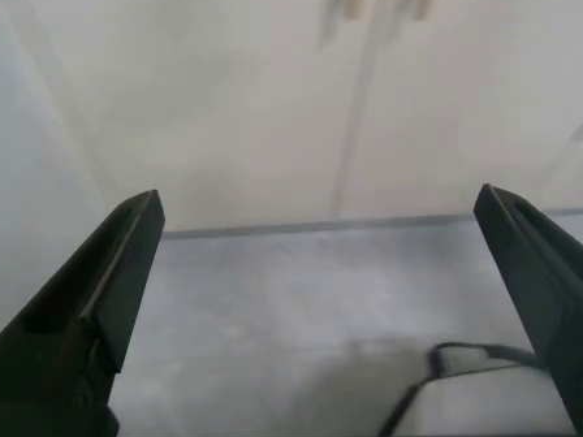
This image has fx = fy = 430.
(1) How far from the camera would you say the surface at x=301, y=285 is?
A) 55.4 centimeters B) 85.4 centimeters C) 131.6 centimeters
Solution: B) 85.4 centimeters
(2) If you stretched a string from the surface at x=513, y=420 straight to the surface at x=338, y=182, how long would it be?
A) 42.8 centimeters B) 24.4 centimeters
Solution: A) 42.8 centimeters
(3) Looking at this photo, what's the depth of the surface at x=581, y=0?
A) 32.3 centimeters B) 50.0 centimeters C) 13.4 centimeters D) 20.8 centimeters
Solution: B) 50.0 centimeters
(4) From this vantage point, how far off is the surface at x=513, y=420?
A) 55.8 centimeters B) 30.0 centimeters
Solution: A) 55.8 centimeters
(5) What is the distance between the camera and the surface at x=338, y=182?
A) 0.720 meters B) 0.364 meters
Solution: A) 0.720 meters
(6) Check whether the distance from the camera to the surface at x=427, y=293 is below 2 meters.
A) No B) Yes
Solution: B) Yes
